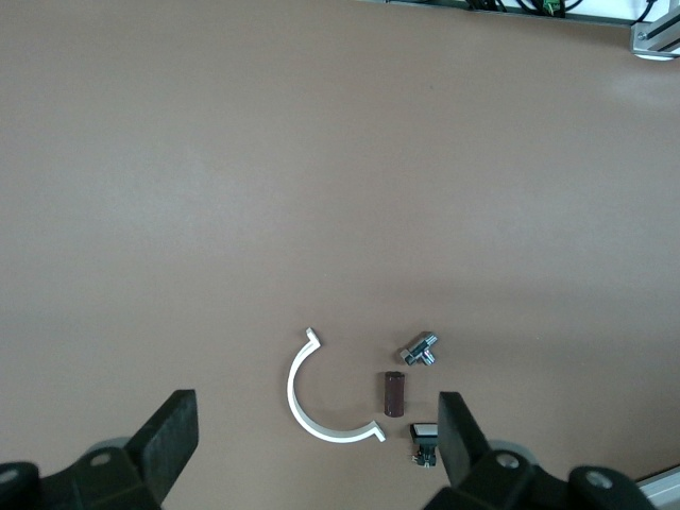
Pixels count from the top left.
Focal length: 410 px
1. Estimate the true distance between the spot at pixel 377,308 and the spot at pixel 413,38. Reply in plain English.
The spot at pixel 377,308 and the spot at pixel 413,38 are 40.3 centimeters apart.
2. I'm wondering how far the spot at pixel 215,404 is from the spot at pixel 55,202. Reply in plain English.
Taking depth into account, the spot at pixel 55,202 and the spot at pixel 215,404 are 37.4 centimeters apart.
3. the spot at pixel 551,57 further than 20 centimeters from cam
yes
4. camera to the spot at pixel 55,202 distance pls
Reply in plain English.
From the look of it, the spot at pixel 55,202 is 58.9 centimeters from the camera.
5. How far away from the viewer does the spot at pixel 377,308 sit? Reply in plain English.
Measured from the camera, the spot at pixel 377,308 is 62.1 centimeters away.
